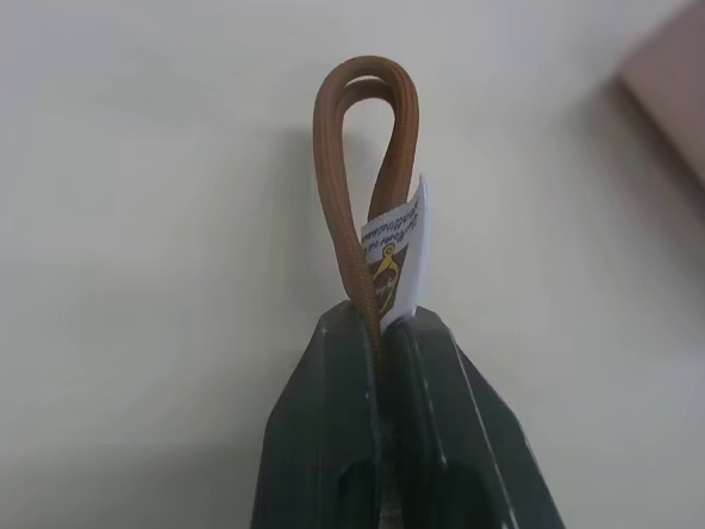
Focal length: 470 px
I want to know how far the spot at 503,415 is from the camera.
6.3 cm.

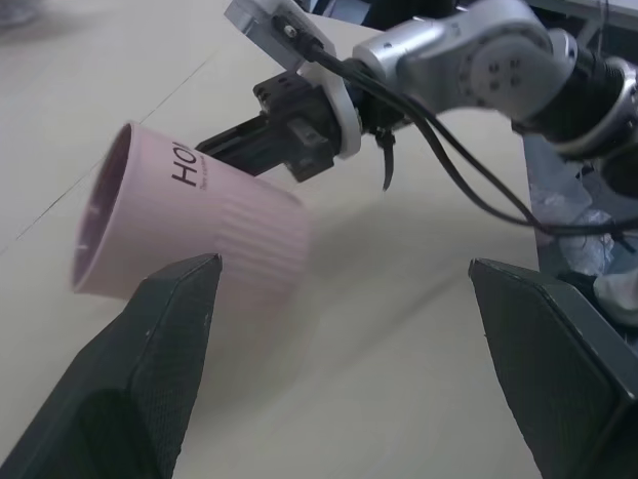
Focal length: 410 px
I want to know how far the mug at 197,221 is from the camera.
17.5 cm.

